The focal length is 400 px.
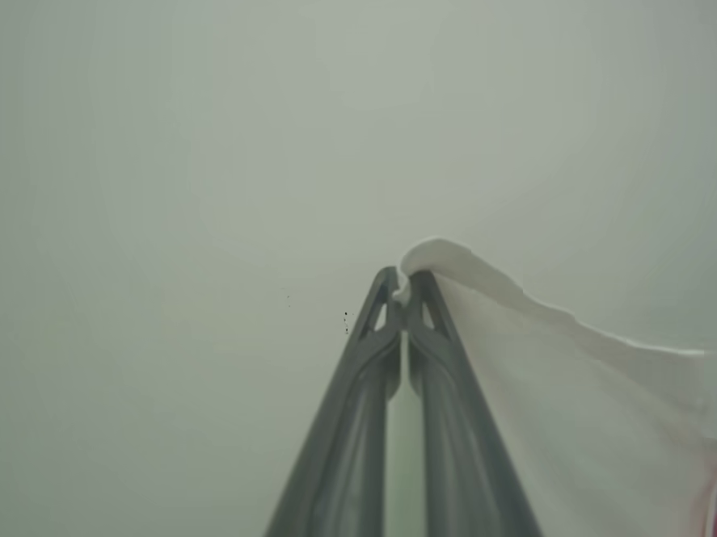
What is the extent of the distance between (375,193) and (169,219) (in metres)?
0.264

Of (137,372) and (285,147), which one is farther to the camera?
(285,147)

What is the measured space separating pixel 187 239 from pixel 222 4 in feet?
1.071

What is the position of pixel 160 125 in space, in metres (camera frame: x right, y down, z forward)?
(-0.243, -0.178, 0.518)

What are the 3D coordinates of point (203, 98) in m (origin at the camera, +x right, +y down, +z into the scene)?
(-0.198, -0.220, 0.532)

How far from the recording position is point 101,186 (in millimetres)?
500

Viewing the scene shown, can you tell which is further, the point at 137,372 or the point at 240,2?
the point at 240,2

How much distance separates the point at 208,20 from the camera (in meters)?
0.542

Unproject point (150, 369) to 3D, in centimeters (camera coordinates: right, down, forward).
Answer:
(-23.4, 11.5, 49.1)

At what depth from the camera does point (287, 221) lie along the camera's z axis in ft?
1.786

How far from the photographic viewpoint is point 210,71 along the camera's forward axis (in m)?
0.537

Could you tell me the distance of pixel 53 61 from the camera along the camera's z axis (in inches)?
19.65

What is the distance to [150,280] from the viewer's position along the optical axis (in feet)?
1.646

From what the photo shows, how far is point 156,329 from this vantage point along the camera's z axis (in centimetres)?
49.7

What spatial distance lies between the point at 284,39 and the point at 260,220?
264 mm

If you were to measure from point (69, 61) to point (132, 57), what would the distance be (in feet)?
0.222

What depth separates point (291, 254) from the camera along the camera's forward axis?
0.542 metres

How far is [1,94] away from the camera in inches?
19.05

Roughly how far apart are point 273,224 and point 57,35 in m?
0.339

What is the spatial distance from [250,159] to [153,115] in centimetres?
12.3
